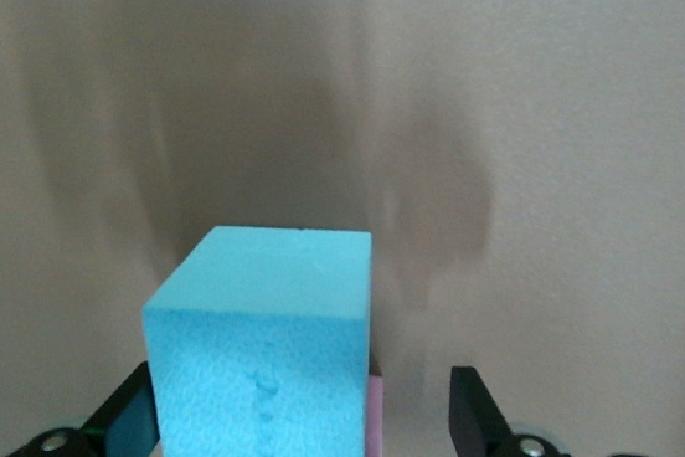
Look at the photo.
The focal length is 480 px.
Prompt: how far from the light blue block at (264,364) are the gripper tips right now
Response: Straight-line range from the fingertips to the light blue block at (264,364): 4.8 cm.

